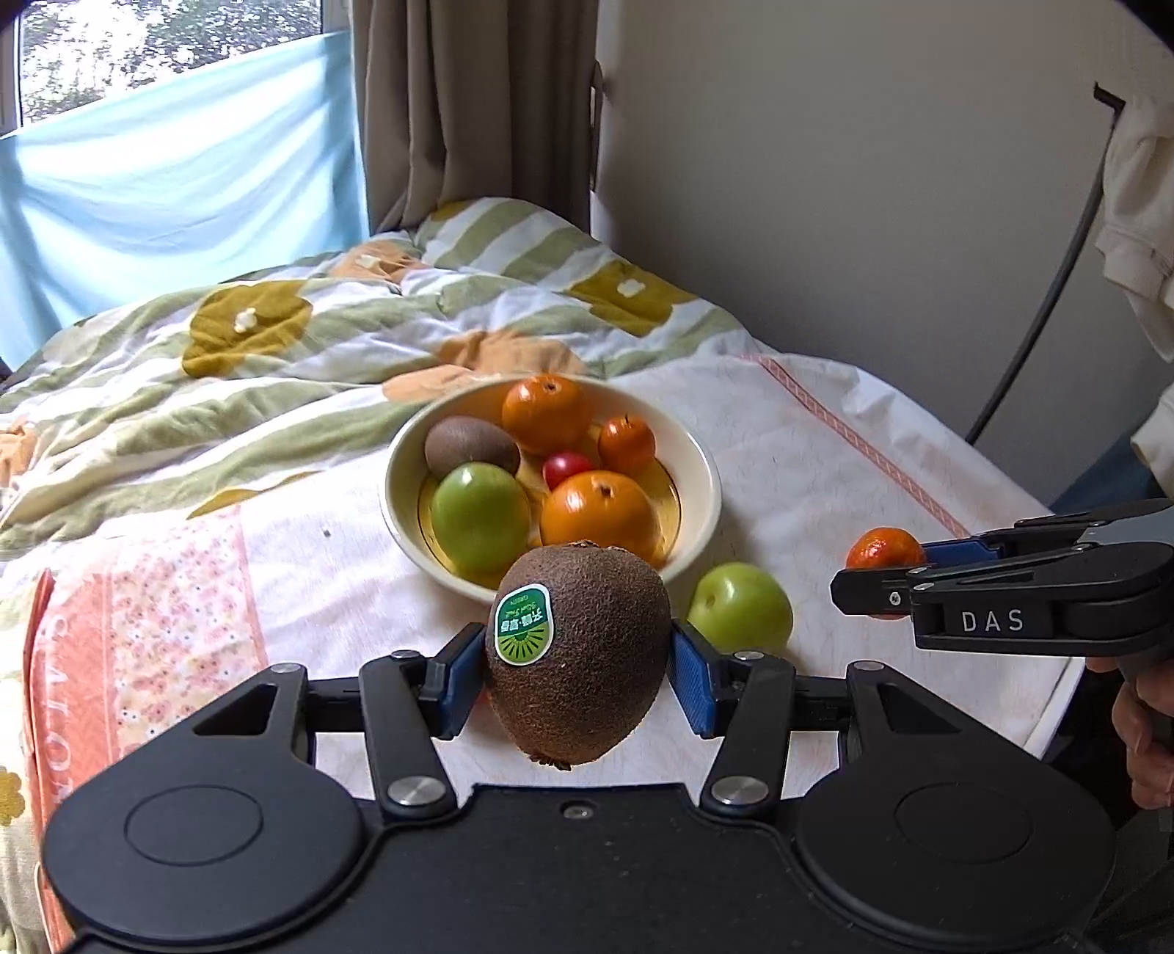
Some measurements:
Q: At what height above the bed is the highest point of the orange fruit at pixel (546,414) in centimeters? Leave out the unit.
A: 5.1
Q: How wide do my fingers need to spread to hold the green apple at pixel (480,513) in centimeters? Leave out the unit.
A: 5.0
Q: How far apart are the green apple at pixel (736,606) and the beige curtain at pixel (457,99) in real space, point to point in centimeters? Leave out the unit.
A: 122.5
